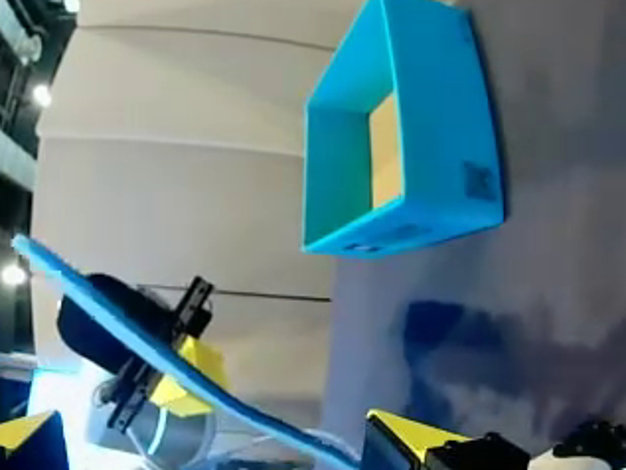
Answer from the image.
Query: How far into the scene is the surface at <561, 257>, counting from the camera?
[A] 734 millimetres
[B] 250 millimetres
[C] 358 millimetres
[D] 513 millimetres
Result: C
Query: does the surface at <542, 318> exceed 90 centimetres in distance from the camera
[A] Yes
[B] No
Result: B
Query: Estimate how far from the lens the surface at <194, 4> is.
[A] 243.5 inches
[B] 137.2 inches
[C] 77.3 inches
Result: C
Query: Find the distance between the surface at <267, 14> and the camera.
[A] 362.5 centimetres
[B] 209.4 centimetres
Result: B
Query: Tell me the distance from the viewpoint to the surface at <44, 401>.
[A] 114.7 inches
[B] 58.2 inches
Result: B
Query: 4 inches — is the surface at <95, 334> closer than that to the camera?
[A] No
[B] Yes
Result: A
